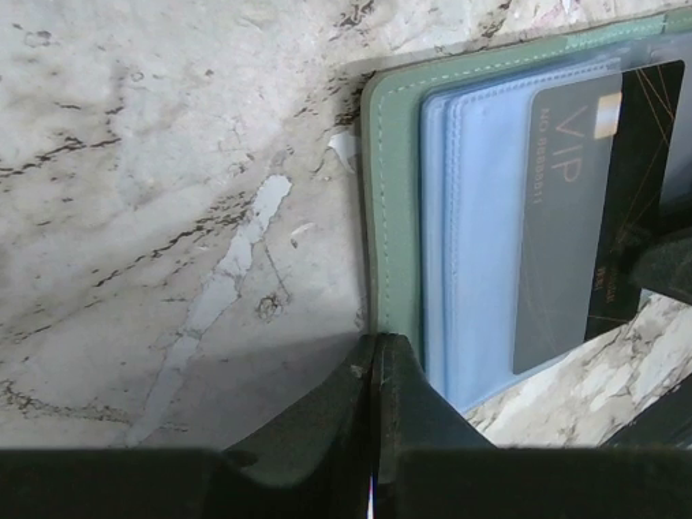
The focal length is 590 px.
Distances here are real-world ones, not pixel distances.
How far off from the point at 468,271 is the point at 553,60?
5.5 cm

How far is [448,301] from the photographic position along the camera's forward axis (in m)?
0.15

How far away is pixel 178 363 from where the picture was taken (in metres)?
0.12

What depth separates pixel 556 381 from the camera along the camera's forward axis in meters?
0.21

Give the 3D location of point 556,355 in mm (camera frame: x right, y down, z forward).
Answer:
(66, 30, 179)

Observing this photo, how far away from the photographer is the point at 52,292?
10.6 centimetres

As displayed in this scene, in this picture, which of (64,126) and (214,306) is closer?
(64,126)

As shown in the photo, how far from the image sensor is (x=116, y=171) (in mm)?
103

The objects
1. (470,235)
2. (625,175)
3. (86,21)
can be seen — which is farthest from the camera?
(625,175)

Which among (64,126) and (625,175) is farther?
(625,175)

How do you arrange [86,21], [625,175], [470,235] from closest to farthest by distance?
[86,21] → [470,235] → [625,175]

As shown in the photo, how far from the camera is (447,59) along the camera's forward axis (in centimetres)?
12.5

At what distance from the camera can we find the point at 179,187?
0.11m

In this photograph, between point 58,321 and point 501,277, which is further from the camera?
point 501,277

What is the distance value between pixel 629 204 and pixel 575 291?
3.0cm

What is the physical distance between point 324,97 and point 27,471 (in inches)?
3.72

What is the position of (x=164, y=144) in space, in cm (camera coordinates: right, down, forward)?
(-3.1, -2.0, 10.5)

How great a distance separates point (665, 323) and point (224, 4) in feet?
0.74

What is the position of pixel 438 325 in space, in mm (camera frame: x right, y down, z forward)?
(24, 17, 148)

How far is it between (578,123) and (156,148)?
0.323 ft

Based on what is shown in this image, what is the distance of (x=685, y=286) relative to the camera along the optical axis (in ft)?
0.54

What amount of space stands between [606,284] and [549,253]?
0.112 feet

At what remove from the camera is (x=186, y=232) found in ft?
0.37
